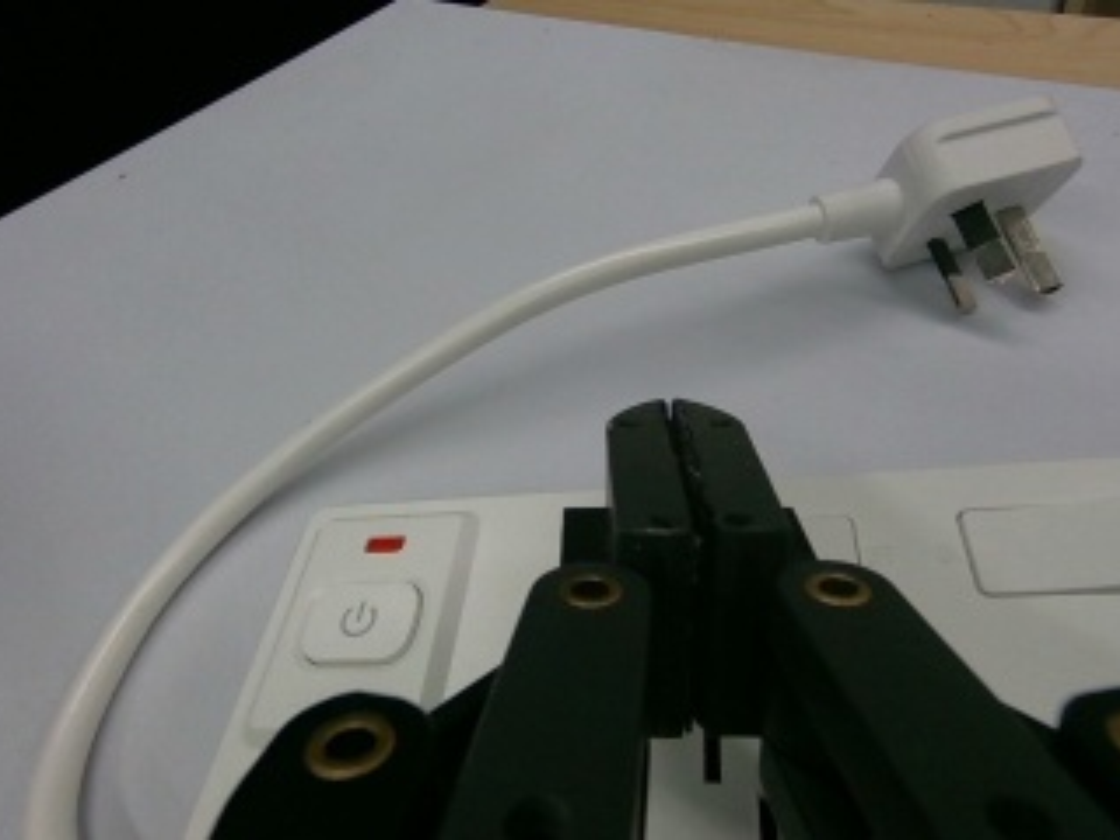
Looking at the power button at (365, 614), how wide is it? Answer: 0.012 meters
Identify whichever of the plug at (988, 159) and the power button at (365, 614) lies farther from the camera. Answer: the plug
